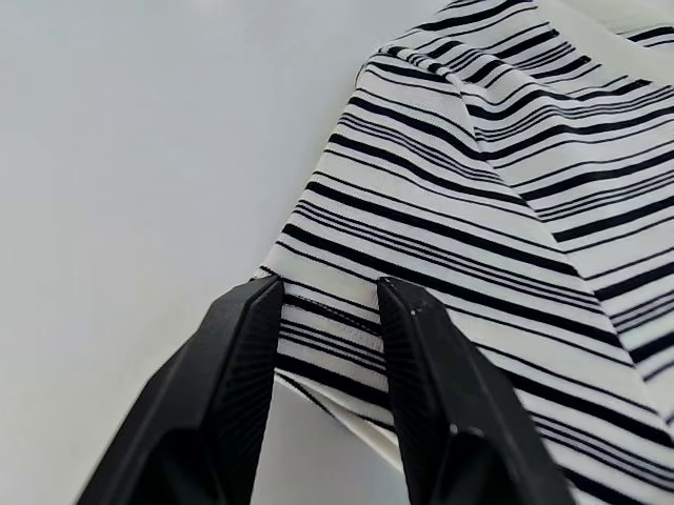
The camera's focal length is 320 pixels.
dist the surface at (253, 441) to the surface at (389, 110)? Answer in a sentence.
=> The surface at (389, 110) lies at a distance from the surface at (253, 441) of about 128 millimetres.
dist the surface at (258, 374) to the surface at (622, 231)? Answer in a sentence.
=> The surface at (622, 231) lies at a distance from the surface at (258, 374) of about 129 millimetres.
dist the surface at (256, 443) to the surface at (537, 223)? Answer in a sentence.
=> The surface at (537, 223) lies at a distance from the surface at (256, 443) of about 113 millimetres.
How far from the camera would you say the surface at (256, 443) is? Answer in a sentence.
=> From the lens, the surface at (256, 443) is about 68 millimetres away.
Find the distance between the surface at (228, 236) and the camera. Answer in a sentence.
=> The range from the camera to the surface at (228, 236) is 108 millimetres.
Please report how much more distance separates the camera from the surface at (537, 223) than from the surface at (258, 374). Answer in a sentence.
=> Seen from the camera, the surface at (537, 223) lies further off than the surface at (258, 374) by about 43 millimetres.
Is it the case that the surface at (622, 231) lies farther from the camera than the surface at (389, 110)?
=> no
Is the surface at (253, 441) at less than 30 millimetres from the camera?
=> no
